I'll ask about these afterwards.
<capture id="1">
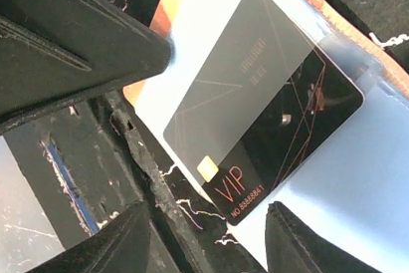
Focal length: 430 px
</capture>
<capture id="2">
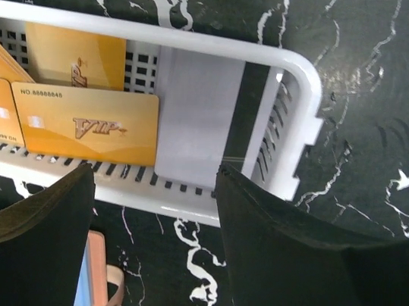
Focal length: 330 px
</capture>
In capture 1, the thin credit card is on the right.
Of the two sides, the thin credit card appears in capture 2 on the left.
